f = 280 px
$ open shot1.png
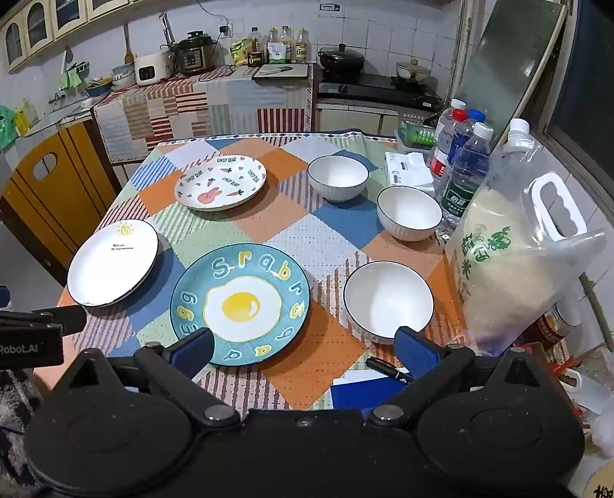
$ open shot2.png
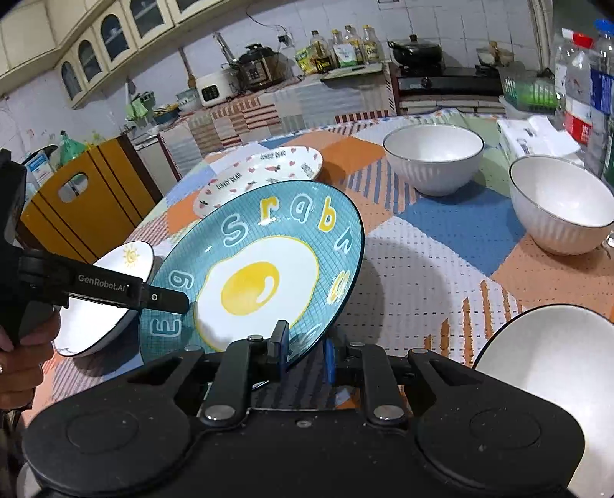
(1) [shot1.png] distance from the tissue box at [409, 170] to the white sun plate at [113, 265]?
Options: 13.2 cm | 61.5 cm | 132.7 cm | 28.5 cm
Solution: 61.5 cm
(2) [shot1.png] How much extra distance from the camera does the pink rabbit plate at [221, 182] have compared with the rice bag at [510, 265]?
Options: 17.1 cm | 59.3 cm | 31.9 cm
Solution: 31.9 cm
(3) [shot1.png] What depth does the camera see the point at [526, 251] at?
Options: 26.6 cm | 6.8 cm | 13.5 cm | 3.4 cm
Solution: 26.6 cm
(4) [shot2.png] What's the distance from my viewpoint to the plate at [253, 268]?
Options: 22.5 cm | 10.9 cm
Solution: 22.5 cm
